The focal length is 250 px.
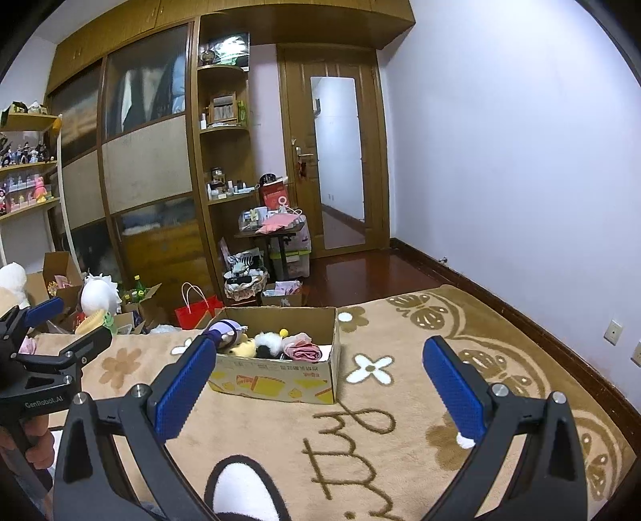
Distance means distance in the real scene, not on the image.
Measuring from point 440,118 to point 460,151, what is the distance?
0.30 metres

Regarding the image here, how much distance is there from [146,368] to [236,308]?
29.8cm

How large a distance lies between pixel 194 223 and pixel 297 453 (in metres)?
1.46

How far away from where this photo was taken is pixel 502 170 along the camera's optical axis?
0.98m

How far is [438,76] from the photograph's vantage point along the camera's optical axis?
1.16m

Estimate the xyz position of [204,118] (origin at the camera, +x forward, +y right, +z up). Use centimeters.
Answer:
(115.2, -67.7, 87.0)

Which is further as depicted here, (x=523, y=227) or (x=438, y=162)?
(x=438, y=162)

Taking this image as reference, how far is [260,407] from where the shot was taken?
376 mm

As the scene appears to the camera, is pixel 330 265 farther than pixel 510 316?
Yes

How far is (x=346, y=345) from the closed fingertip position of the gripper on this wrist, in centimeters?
40.5

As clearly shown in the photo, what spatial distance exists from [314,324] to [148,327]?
3.622 feet

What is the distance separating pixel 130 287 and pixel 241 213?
96.1 cm

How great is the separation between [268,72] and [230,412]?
223.7 cm

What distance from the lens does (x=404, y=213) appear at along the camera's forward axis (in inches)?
82.13

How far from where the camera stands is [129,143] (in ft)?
3.41

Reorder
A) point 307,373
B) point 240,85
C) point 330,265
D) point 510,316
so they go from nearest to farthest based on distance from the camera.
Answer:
1. point 307,373
2. point 510,316
3. point 240,85
4. point 330,265

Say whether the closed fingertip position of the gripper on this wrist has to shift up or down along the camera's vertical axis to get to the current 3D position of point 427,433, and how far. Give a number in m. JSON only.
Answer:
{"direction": "down", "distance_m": 0.212}

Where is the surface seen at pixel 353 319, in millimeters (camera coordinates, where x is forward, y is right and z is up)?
(588, 82, -129)

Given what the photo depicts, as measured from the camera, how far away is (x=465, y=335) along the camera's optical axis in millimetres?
471

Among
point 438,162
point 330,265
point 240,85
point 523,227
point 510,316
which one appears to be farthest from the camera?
point 330,265

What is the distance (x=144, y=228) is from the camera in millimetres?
1335

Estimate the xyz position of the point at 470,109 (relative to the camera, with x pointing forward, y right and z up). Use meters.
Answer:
(1.047, 0.895, 0.932)

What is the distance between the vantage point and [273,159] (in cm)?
184.1

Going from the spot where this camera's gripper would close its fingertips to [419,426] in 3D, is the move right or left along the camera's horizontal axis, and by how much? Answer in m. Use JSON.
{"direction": "right", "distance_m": 0.150}

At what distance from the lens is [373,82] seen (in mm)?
1780

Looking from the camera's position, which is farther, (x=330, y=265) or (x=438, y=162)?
(x=330, y=265)

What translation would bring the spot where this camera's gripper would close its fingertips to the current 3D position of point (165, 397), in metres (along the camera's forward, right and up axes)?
(-0.068, -0.052, -0.007)
